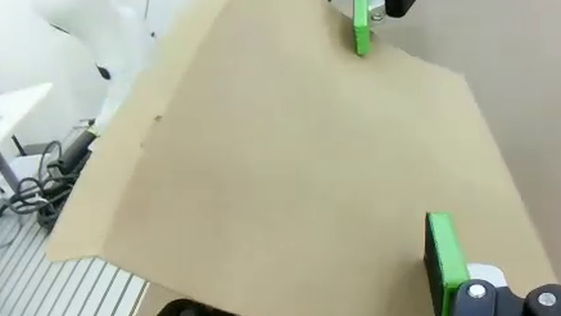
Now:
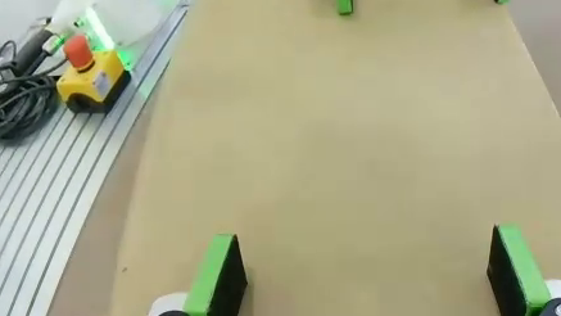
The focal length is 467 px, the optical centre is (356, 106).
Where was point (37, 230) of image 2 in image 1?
[90, 312]
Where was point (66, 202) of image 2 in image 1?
[116, 287]
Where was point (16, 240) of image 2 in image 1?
out of view
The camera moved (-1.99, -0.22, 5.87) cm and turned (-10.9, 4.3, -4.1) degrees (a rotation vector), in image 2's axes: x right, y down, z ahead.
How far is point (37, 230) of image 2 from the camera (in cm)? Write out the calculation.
In image 1: (90, 312)
Lens distortion: too large to triangulate
Depth by eye ≈ 44.8 cm
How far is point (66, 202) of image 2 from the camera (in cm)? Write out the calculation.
In image 1: (116, 287)
Lens distortion: too large to triangulate
Depth by eye ≈ 47.6 cm
